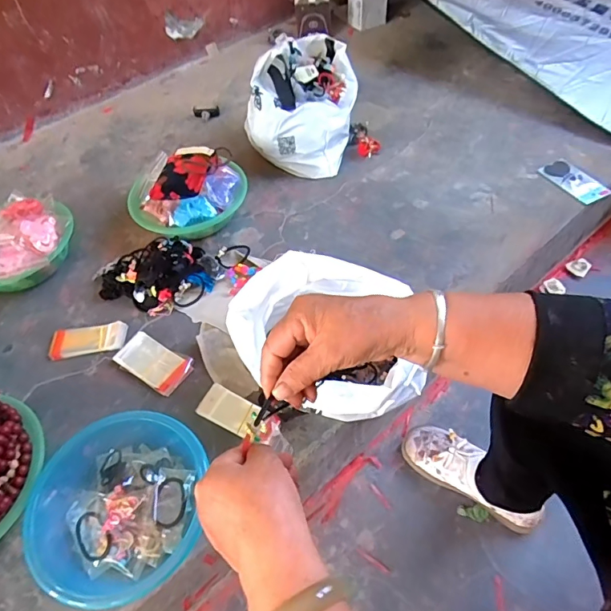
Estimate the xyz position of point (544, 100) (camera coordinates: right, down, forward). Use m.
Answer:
(0.607, -0.519, 1.141)

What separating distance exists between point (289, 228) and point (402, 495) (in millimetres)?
558

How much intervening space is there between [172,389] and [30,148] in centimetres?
90.1

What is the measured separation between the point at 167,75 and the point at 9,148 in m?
0.53

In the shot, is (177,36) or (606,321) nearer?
(606,321)

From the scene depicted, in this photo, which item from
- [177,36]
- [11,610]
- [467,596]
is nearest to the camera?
[11,610]

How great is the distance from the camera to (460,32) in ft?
4.16

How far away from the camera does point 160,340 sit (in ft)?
2.56

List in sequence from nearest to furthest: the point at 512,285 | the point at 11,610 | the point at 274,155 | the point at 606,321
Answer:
the point at 606,321 → the point at 11,610 → the point at 512,285 → the point at 274,155

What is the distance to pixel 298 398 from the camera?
347 millimetres

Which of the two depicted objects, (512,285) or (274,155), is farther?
(274,155)

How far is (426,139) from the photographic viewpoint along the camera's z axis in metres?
1.09

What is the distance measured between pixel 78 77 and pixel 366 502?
1350mm

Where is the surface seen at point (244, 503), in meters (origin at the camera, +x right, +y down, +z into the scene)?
(-0.040, 0.129, 0.289)

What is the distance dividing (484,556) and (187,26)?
1.61 meters

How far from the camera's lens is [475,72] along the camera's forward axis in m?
1.30

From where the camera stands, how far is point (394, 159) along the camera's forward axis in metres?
1.06

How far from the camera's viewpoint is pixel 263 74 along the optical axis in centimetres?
96.9

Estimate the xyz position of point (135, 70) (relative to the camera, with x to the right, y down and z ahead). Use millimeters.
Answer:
(-526, -722, 1389)

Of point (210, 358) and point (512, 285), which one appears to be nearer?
point (210, 358)

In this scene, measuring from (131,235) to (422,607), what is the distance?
870 millimetres

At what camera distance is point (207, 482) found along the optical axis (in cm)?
31.4

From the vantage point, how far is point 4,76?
3.853ft
